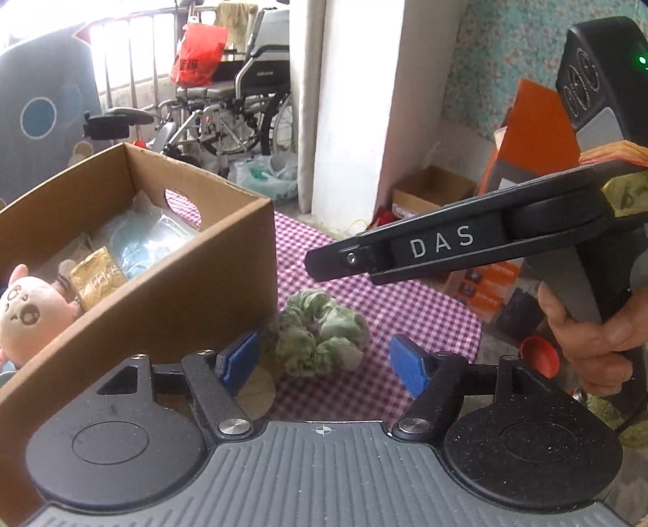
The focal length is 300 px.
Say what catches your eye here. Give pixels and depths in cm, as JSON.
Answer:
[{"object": "purple checked cloth", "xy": [405, 316], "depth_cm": 28.2}, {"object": "orange carton", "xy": [531, 122], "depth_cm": 42.2}, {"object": "green crumpled scrunchie", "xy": [322, 333], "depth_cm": 22.4}, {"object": "white pillar", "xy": [357, 101], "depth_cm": 82.7}, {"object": "cardboard box", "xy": [182, 292], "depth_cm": 16.2}]

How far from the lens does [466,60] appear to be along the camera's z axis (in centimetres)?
94.2

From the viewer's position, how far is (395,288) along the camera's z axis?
308 mm

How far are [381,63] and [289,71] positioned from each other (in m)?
0.432

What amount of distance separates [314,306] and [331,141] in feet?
2.818

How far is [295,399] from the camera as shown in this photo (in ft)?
0.689

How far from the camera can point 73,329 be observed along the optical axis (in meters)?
0.107

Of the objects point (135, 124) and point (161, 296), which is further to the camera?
point (135, 124)

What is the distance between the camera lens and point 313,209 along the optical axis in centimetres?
120.1

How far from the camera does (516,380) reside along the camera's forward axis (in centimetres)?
7.7

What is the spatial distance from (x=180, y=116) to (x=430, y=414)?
158.5 cm

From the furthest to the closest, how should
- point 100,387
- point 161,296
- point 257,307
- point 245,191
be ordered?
point 257,307 → point 245,191 → point 161,296 → point 100,387

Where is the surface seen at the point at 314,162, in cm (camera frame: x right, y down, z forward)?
(-3.8, -38.2, 107.0)

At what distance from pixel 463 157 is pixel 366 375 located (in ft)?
3.910

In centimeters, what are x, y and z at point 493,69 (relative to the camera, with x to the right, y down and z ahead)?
(67.5, -78.5, 88.5)

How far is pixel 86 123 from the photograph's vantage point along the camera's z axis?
2.588 ft

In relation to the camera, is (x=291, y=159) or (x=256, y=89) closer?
(x=256, y=89)

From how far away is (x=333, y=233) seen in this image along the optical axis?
3.747ft
